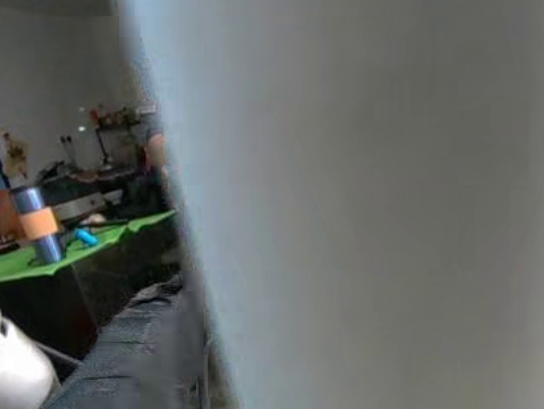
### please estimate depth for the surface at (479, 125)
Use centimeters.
4.1

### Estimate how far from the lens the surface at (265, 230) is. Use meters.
0.049

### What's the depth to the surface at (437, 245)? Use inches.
1.7

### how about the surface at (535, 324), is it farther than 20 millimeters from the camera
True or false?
true

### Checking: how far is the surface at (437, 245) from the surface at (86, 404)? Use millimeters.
49

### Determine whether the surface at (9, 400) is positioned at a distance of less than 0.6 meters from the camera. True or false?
true

